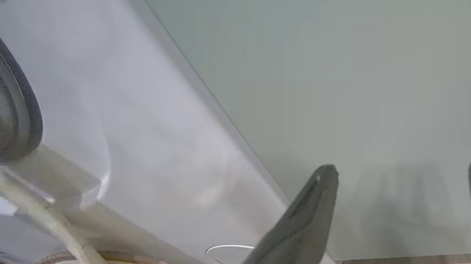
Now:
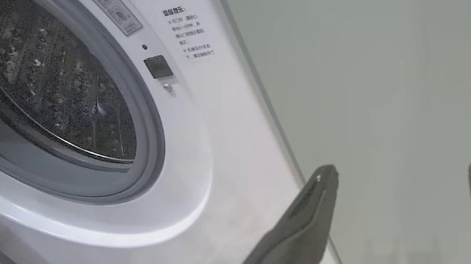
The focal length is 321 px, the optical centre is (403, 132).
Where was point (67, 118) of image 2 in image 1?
out of view
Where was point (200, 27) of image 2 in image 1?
out of view
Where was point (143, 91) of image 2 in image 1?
out of view
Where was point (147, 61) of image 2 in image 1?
out of view
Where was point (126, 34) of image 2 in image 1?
out of view
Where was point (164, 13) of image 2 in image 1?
out of view
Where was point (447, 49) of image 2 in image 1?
out of view
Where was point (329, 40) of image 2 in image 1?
out of view
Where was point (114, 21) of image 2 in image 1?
out of view
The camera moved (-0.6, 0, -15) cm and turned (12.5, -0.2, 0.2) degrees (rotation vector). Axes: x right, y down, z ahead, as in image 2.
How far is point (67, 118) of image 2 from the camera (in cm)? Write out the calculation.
In image 1: out of view, so can't triangulate
Depth by eye ≈ 38.5 cm
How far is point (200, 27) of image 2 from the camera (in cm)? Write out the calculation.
In image 1: out of view, so can't triangulate
Depth by eye ≈ 28.6 cm
